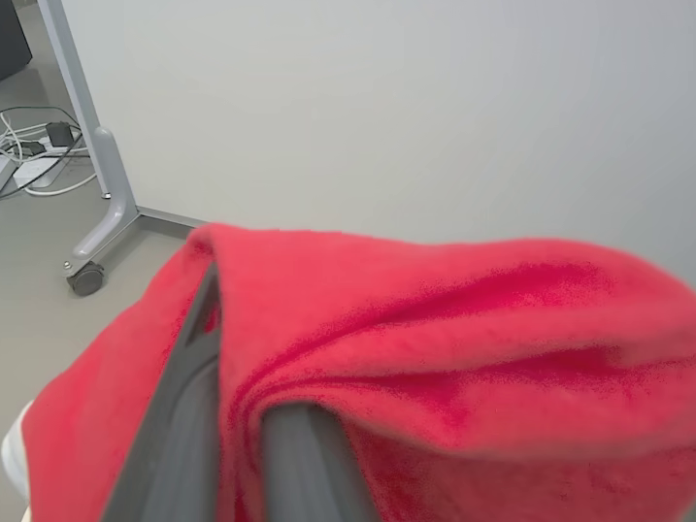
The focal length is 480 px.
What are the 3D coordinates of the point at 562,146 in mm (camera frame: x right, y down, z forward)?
(228, -125, 566)

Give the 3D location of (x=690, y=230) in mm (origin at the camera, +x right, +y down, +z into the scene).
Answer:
(368, -34, 590)

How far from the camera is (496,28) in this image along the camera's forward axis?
50.6 centimetres

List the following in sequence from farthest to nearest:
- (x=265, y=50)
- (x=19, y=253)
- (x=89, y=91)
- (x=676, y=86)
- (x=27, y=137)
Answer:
(x=27, y=137) → (x=19, y=253) → (x=89, y=91) → (x=265, y=50) → (x=676, y=86)

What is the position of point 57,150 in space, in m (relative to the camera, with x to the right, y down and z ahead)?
(-0.767, -0.295, 1.134)

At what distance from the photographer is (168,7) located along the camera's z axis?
580 mm

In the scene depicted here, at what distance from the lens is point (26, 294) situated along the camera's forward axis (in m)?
0.776

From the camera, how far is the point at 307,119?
24.93 inches

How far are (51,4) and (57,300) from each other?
48.9cm

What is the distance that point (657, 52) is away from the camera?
1.593ft

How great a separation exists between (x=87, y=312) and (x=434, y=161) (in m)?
0.605

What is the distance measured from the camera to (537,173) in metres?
0.595

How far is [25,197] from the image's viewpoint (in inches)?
39.37

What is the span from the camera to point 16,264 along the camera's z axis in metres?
0.833

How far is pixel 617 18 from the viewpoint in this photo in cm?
47.6

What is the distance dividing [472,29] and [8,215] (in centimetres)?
100.2

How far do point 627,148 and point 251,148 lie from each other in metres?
0.452

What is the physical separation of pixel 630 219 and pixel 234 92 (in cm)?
50.5

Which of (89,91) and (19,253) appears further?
(19,253)

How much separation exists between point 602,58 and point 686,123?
0.105 m

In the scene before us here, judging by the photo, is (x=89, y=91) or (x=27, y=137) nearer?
(x=89, y=91)

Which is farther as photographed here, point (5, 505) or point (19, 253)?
point (19, 253)

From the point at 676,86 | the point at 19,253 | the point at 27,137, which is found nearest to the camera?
the point at 676,86
